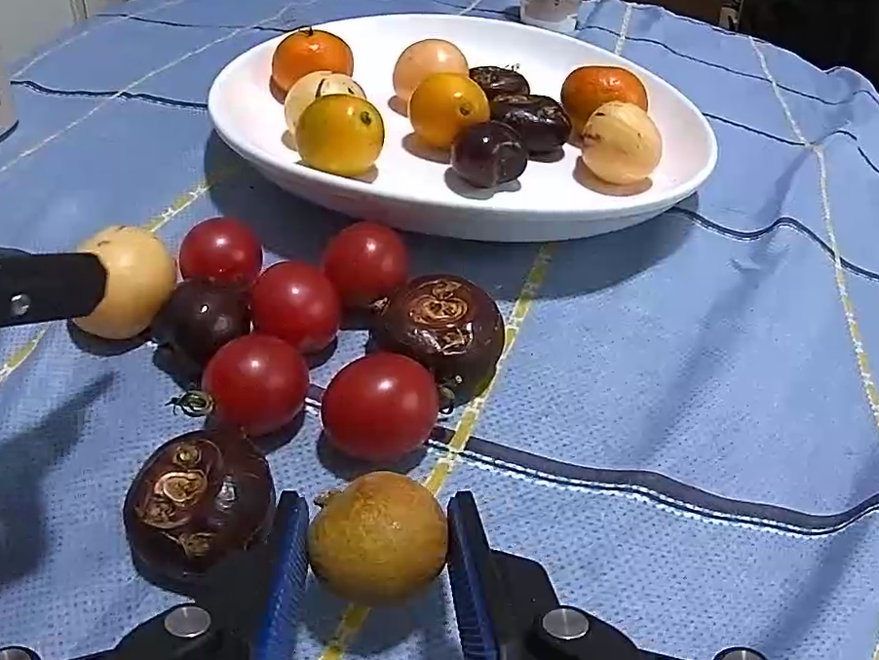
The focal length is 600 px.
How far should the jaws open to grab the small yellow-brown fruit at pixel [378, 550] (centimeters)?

3 centimeters wide.

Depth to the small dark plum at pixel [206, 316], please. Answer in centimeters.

18 centimeters from the camera.

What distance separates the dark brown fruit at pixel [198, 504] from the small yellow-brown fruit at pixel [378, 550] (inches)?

They're about 2 inches apart.

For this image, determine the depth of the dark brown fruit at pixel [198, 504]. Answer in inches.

It's 5 inches away.

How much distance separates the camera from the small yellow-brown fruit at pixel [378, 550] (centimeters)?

The depth is 11 centimeters.

